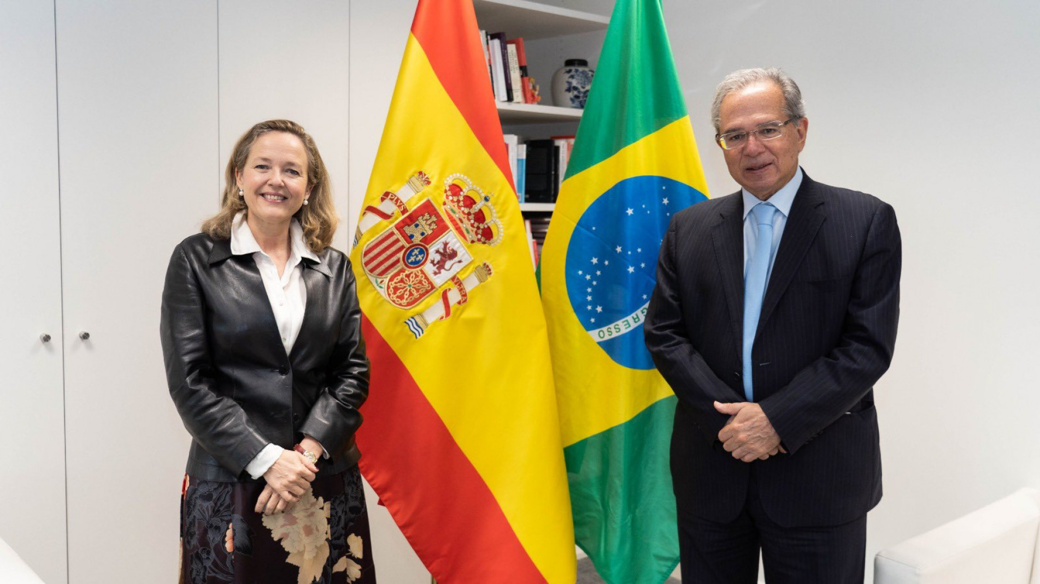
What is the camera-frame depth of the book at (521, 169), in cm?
319.9
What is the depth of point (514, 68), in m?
3.119
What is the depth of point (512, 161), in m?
3.139
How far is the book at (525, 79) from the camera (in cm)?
315.8
